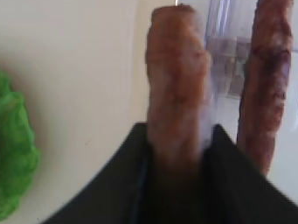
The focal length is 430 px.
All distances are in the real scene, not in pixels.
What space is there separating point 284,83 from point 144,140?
0.261 ft

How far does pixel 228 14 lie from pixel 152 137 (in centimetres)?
16.9

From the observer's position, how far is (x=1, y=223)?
0.314m

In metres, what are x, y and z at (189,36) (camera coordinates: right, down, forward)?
(0.010, -0.018, 0.103)

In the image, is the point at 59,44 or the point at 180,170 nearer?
the point at 180,170

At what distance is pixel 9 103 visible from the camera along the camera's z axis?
0.269 m

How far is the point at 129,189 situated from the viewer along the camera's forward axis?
0.280 ft

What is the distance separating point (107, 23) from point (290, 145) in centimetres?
13.6

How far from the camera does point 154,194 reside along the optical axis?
10.4 cm

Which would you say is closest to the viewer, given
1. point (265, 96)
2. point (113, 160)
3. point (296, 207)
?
point (296, 207)

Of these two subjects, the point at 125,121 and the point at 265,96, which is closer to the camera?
the point at 265,96

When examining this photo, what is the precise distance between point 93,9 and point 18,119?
0.082 meters

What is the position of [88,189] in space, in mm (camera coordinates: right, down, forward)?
(-12, 15, 86)

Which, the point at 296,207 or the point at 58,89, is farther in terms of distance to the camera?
the point at 58,89

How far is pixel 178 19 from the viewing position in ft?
0.350

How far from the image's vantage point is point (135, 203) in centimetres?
8.1

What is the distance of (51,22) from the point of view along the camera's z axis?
10.81 inches

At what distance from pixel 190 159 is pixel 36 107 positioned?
0.208m

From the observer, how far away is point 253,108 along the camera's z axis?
0.168 meters

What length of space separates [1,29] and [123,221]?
0.240 m

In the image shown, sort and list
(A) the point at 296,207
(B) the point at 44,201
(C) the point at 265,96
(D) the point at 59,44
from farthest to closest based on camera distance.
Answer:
(B) the point at 44,201
(D) the point at 59,44
(C) the point at 265,96
(A) the point at 296,207

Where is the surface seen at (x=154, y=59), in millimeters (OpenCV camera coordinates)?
(1, -13, 102)

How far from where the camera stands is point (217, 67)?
259 mm
